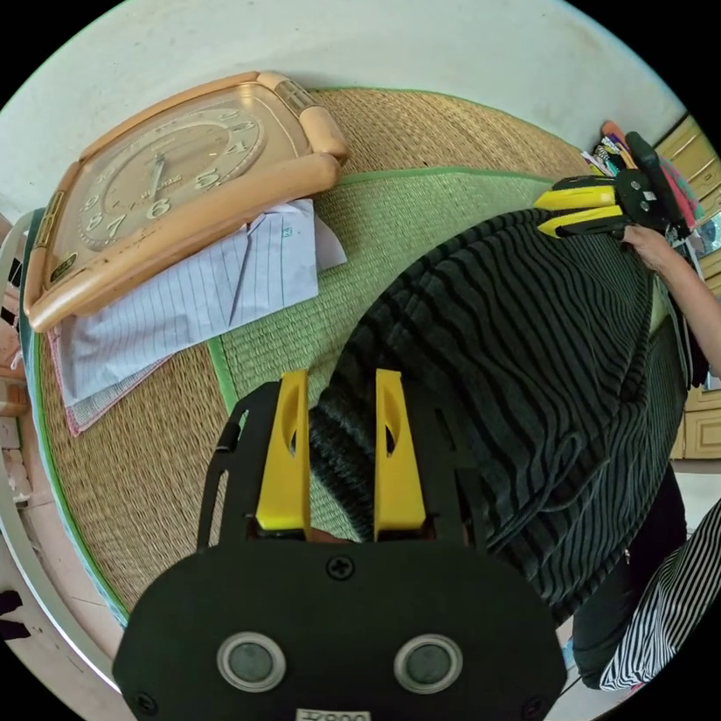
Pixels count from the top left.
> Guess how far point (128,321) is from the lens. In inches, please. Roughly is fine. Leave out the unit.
7
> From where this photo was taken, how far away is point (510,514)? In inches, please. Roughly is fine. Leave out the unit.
7
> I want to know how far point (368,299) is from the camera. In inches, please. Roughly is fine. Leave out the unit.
9
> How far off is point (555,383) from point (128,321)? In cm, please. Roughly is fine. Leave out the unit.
45
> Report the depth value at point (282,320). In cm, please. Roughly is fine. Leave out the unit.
21
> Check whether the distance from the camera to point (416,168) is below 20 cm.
No
